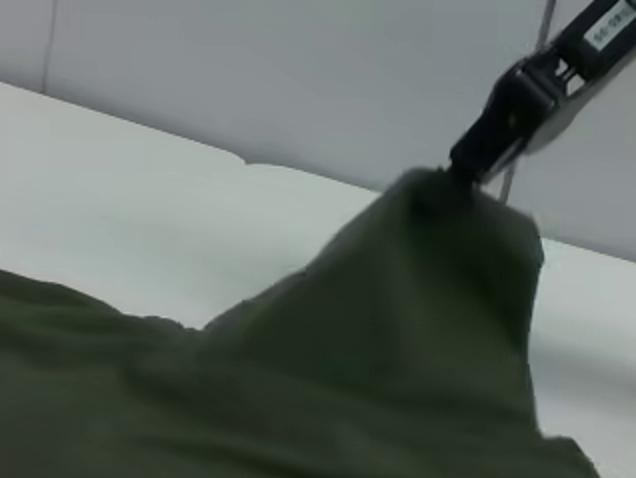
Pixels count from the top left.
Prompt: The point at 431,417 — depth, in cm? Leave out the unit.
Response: 54.0

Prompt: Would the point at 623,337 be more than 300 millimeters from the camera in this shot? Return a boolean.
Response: True

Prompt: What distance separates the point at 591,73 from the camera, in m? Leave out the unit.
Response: 0.525

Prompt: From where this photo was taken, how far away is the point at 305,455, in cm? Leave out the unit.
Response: 48.1

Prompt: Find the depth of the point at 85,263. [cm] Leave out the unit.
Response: 64.7

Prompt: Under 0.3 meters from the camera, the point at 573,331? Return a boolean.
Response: False

